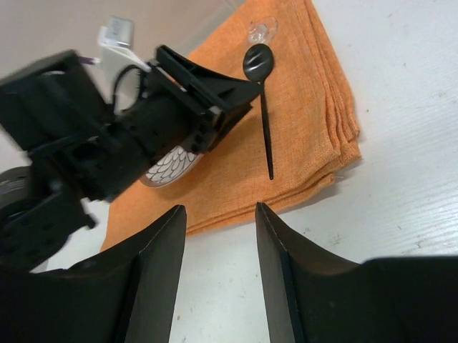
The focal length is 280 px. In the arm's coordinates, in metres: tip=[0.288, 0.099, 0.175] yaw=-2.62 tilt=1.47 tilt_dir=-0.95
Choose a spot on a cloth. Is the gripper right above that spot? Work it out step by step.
Cloth: at (313, 125)
Spot straight below the gripper: (342, 264)
Offset right in the picture ≈ 0.013 m (as if seen from straight overhead; perspective puts the point's pixel left of the landing spot)
Offset up in the picture ≈ 0.131 m
Picture right, in the arm's axes = (cos(yaw), sin(yaw)) = (cos(-2.62), sin(-2.62)) = (-0.867, -0.498)
Picture up, in the arm's axes = (-sin(yaw), cos(yaw)) = (0.498, -0.867)
Move = offset right * picture right + offset up * picture up = 0.013 * (-0.867, -0.498) + 0.131 * (0.498, -0.867) = (0.054, -0.120) m
Target = tip + move = (0.288, 0.099) + (0.054, -0.120) = (0.342, -0.021) m
Distance to move = sqrt(0.054^2 + (-0.120)^2) = 0.132 m
Lined up (within 0.02 m)? 0.132 >= 0.02, so no
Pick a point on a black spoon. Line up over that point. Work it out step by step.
Black spoon: at (258, 60)
Spot straight below the gripper: (342, 264)
Offset right in the picture ≈ -0.040 m
Offset up in the picture ≈ 0.276 m
Picture right, in the arm's axes = (cos(yaw), sin(yaw)) = (cos(-2.62), sin(-2.62)) = (-0.867, -0.498)
Picture up, in the arm's axes = (-sin(yaw), cos(yaw)) = (0.498, -0.867)
Move = offset right * picture right + offset up * picture up = -0.040 * (-0.867, -0.498) + 0.276 * (0.498, -0.867) = (0.172, -0.219) m
Target = tip + move = (0.288, 0.099) + (0.172, -0.219) = (0.460, -0.120) m
Distance to move = sqrt(0.172^2 + (-0.219)^2) = 0.278 m
Lined up already (within 0.02 m)? 0.278 >= 0.02, so no
